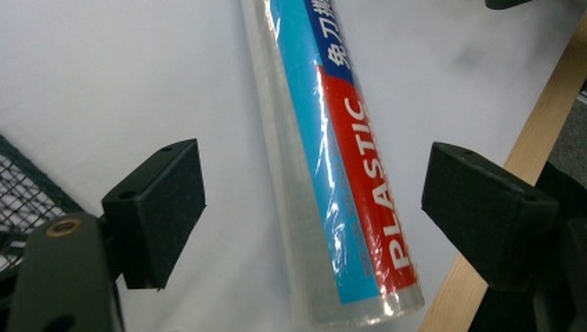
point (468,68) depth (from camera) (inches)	9
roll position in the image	(346,172)
